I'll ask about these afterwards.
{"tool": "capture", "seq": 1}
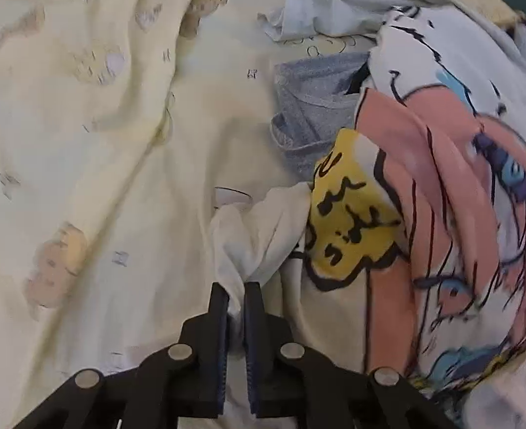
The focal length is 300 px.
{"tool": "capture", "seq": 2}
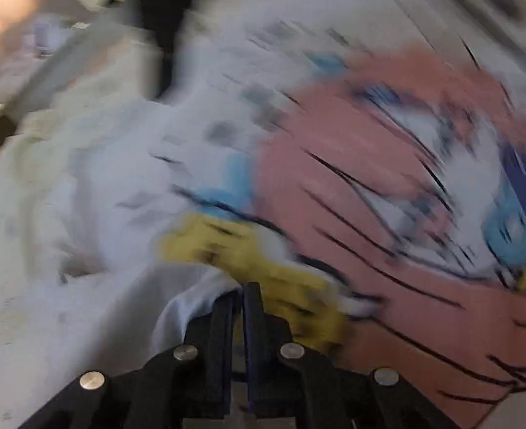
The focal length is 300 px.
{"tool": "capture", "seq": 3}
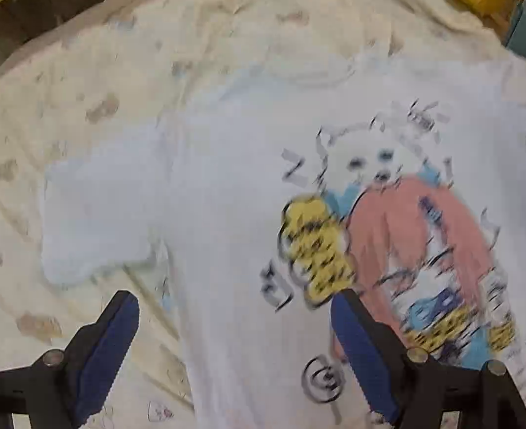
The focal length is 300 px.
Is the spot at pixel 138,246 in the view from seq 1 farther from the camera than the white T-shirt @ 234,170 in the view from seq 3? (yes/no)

no

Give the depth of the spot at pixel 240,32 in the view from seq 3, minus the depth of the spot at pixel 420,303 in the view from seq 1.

381 mm

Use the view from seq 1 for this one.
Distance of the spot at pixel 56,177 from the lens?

167 mm

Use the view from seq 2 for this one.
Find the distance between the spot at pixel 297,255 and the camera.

164 mm

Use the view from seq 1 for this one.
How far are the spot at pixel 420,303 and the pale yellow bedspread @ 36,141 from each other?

265 mm

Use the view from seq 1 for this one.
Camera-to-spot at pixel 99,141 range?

177 mm

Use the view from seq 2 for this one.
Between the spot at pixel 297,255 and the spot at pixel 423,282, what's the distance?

69 mm

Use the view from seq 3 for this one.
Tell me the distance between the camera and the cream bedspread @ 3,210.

373 mm

